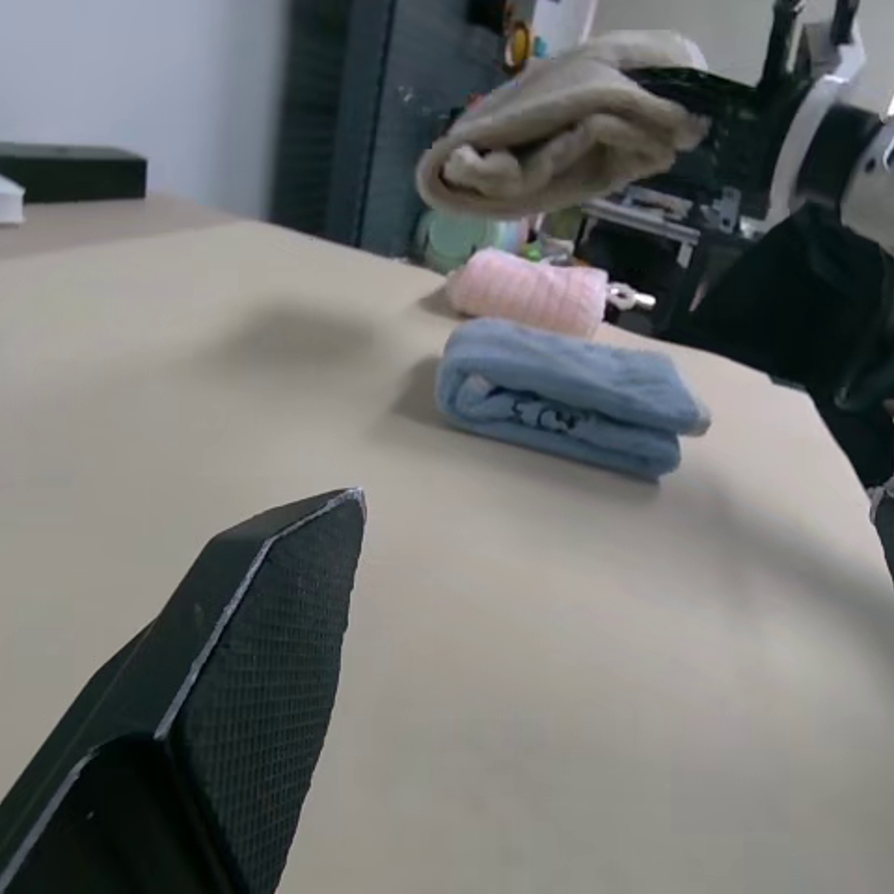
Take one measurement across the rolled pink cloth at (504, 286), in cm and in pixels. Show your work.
Physical size ≈ 13.6 cm
Edges: (449, 276), (604, 306)
Size in the image = √((604 - 449)² + (306 - 276)²) = 158 px
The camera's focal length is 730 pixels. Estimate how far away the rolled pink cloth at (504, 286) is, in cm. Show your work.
Distance = focal length × physical size / size in the image = 730 × 13.6 / 158 = 62.8 cm
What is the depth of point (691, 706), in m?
0.246
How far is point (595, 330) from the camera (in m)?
0.635
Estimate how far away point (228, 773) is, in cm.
6.2
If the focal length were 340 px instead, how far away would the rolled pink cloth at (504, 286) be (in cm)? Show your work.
Distance = focal length × physical size / size in the image = 340 × 13.6 / 158 = 29.3 cm
